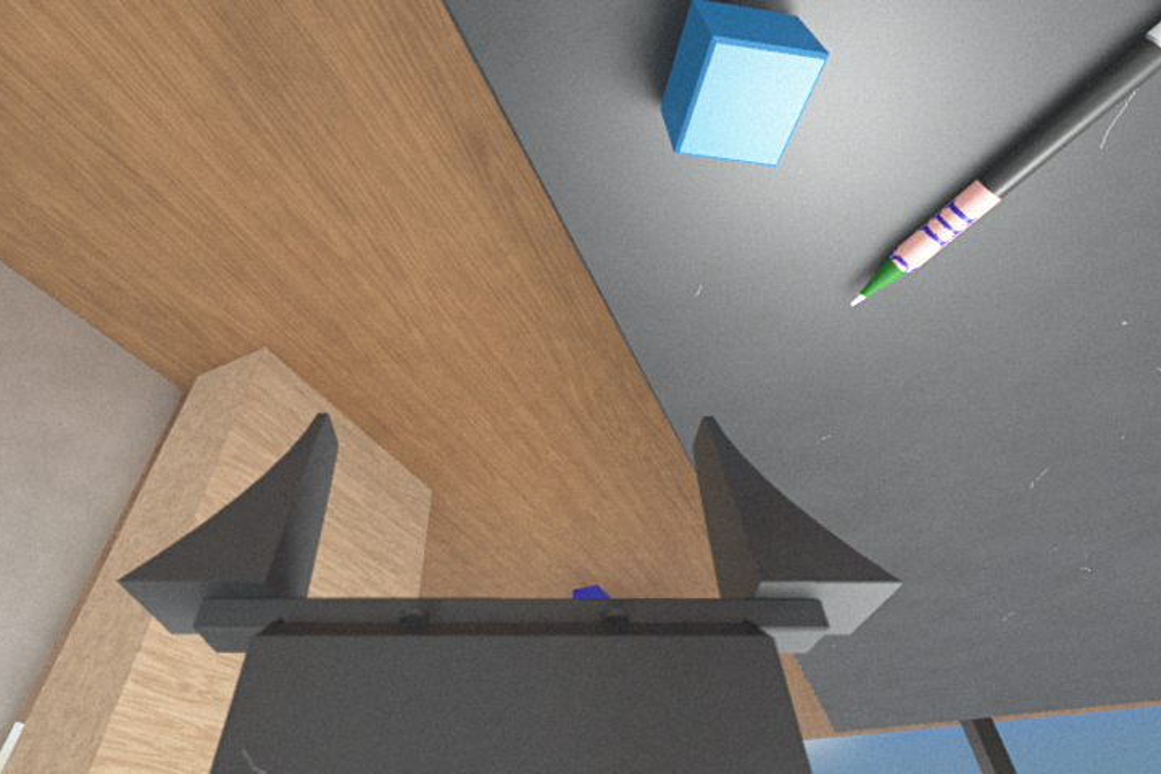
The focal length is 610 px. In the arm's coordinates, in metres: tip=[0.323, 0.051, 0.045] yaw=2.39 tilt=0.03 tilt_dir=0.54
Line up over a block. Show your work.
Block: at (739, 83)
Spot straight below the gripper: (522, 144)
Error right in the image ≈ 0.066 m
Error up in the image ≈ 0.039 m
Image right, in the arm's axes = (cos(yaw), sin(yaw)) = (cos(2.39), sin(2.39)) = (-0.731, 0.683)
Image up, in the arm's axes = (-sin(yaw), cos(yaw)) = (-0.683, -0.731)
Move = error right × image right + error up × image up = 0.066 × (-0.731, 0.683) + 0.039 × (-0.683, -0.731) = (-0.075, 0.017) m
Target = tip + move = (0.323, 0.051) + (-0.075, 0.017) = (0.248, 0.068) m
Length of the move = √((-0.075)² + 0.017²) = 0.077 m
Lined up before the move (within 0.02 m)? 0.077 ≥ 0.02, so no
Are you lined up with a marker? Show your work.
Marker: at (1050, 137)
Spot straight below the gripper: (522, 144)
Error right in the image ≈ 0.195 m
Error up in the image ≈ 0.011 m
Image right, in the arm's axes = (cos(yaw), sin(yaw)) = (cos(2.39), sin(2.39)) = (-0.731, 0.683)
Image up, in the arm's axes = (-sin(yaw), cos(yaw)) = (-0.683, -0.731)
Move = error right × image right + error up × image up = 0.195 × (-0.731, 0.683) + 0.011 × (-0.683, -0.731) = (-0.150, 0.125) m
Target = tip + move = (0.323, 0.051) + (-0.150, 0.125) = (0.173, 0.176) m
Length of the move = √((-0.150)² + 0.125²) = 0.195 m
Lined up (within 0.02 m)? 0.195 ≥ 0.02, so no
